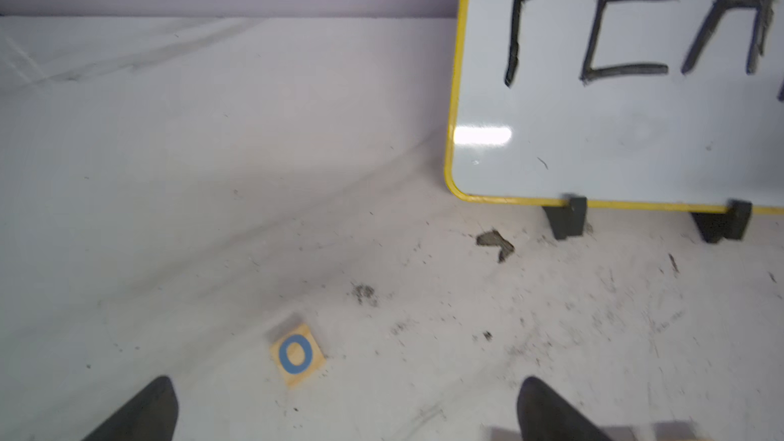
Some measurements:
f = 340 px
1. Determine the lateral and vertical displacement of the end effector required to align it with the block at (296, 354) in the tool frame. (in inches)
1.5 in to the left; 4.2 in down.
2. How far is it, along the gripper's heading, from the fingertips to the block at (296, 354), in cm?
10.5 cm.
